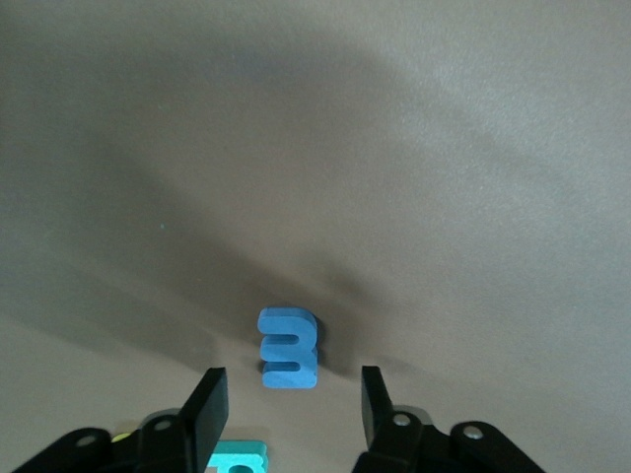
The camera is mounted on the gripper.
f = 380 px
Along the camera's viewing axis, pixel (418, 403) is eighteen centimetres out.
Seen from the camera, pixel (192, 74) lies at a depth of thirteen centimetres.
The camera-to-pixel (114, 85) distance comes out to thirteen centimetres.
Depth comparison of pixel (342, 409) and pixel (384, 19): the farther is pixel (342, 409).
